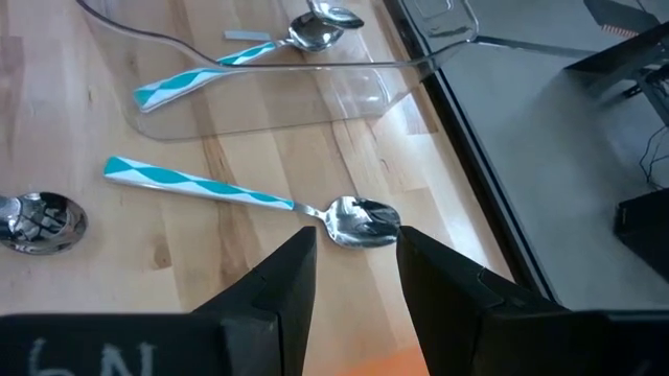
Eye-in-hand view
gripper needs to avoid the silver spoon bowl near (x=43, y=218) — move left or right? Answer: right
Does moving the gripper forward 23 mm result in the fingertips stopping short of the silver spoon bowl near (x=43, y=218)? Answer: Yep
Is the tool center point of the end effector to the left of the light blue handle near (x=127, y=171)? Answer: Nope
